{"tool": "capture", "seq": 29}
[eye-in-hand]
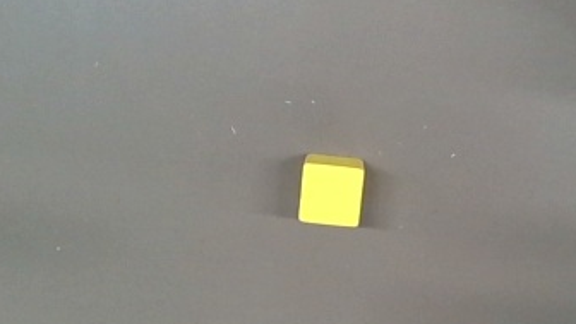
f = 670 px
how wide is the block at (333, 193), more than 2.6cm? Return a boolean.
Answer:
True
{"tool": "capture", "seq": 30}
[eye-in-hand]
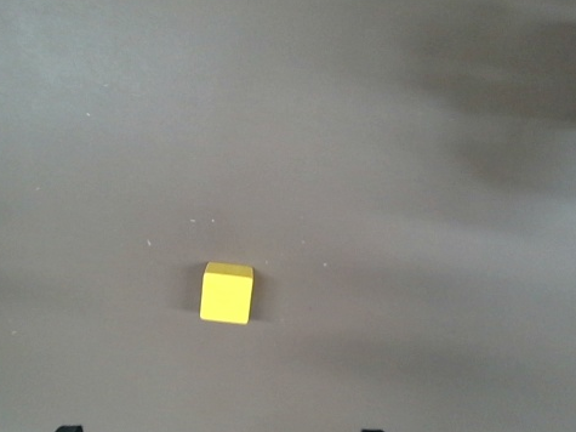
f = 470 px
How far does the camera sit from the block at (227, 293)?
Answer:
48.0cm.
